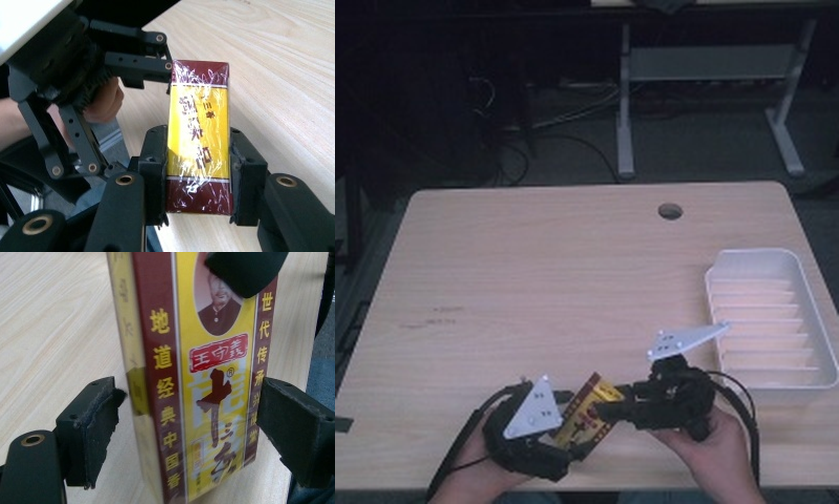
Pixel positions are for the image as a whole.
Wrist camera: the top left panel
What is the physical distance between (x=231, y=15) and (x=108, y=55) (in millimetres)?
263

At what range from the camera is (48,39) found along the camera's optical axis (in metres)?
0.135

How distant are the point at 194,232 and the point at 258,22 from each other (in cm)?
27.8

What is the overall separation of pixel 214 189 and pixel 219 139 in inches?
0.78

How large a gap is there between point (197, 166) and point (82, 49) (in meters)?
0.120

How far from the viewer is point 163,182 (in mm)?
81

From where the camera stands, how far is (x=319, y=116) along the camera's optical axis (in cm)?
19.6

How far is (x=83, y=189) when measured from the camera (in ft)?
1.729

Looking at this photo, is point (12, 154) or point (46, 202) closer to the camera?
point (12, 154)

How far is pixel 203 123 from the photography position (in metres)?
0.093

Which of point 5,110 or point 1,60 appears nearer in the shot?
point 1,60

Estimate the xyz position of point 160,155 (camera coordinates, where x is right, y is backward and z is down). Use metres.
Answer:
(-0.002, -0.081, 0.011)

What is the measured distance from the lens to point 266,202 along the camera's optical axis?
0.237ft

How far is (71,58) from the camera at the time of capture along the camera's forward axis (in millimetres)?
155

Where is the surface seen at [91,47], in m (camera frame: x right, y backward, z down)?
(-0.052, -0.157, -0.054)

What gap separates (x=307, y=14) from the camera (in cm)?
27.4

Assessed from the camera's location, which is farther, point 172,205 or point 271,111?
point 271,111

